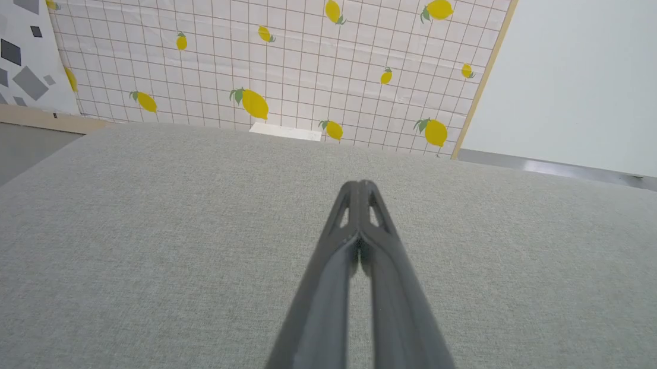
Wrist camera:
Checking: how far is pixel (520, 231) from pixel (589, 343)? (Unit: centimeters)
12.0 centimeters
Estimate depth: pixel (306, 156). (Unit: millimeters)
388 millimeters
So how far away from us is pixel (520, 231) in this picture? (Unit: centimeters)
30.1 centimeters
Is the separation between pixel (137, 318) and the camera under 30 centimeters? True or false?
True
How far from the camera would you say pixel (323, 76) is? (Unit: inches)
33.3 inches
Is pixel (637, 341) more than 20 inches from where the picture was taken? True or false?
False
